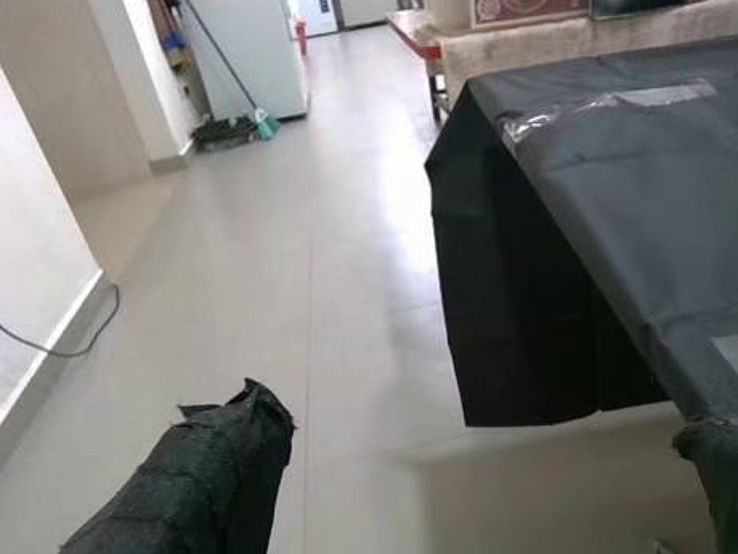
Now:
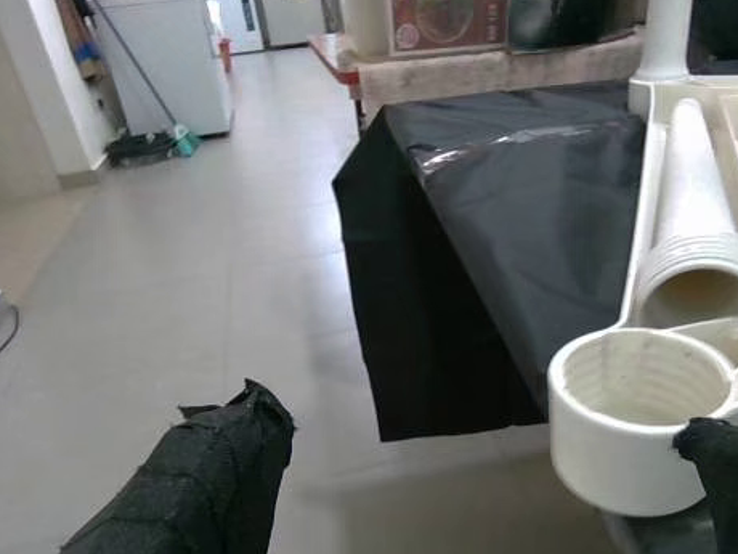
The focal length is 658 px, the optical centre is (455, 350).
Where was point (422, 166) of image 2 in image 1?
[512, 134]
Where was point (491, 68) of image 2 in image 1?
[574, 35]
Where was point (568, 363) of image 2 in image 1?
moved
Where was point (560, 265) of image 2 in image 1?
[661, 225]
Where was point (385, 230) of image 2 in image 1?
[469, 202]
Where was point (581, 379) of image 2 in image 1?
moved
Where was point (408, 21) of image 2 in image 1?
out of view
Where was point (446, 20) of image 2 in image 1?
out of view
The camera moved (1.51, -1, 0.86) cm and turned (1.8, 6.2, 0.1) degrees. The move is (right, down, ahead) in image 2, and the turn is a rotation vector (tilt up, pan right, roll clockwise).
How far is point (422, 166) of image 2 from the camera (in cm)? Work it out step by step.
Same point in image 1: (512, 134)
Lens distortion: small
Without the rotation = (512, 134) rotated by (-1.8, -6.2, -0.1) degrees = (440, 157)
Shift in x = 440 - 422 = 18 px
Pixels from centre = 440 - 455 = -15 px
Depth = (focal length × move right - pixels from centre × move ahead) / shift = (658 × 1.51 - (-15) × 0.86) / 18 = (993.58 - (-12.9)) / 18 = 1006.48 / 18 = 55.9 cm
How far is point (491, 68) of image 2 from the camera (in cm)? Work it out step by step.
Same point in image 1: (574, 35)
Lens distortion: small
Without the rotation = (574, 35) rotated by (-1.8, -6.2, -0.1) degrees = (500, 64)
Shift in x = 500 - 491 = 9 px, too small to triangulate
Depth by eye ≈ 107.5 cm
